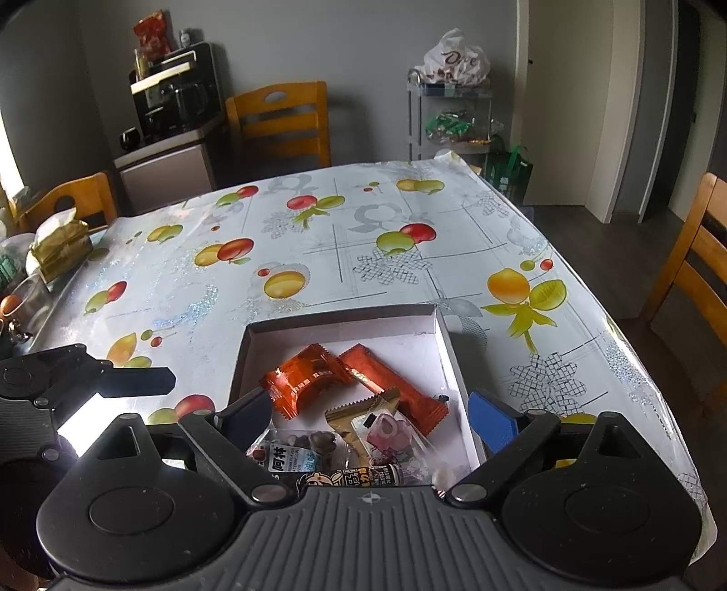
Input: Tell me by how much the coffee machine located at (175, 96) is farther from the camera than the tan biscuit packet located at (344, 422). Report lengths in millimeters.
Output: 760 millimeters.
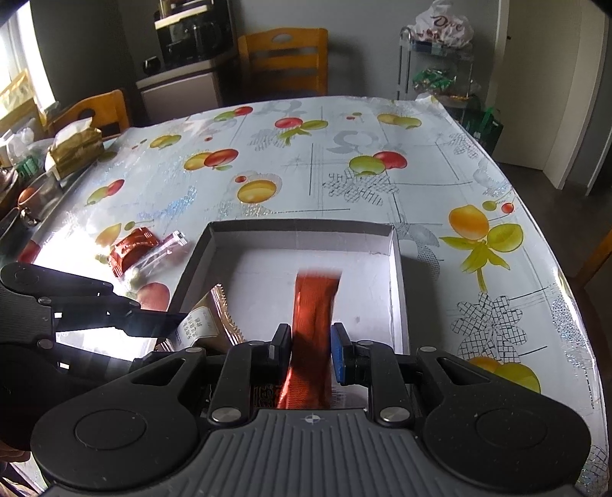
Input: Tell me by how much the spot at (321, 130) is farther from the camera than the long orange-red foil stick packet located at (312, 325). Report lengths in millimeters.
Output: 339 millimeters.
